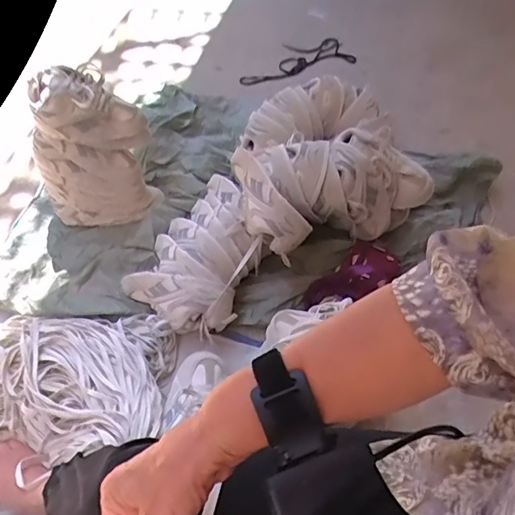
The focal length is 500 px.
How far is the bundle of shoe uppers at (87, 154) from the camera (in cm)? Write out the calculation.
Endpoints: (91, 64), (91, 226)
True size ≈ 34.3 cm
Apparent size = 226 − 64 = 162 px
Distance from the camera = focal length × true size / apparent size = 500 × 34.3 / 162 = 105.9 cm
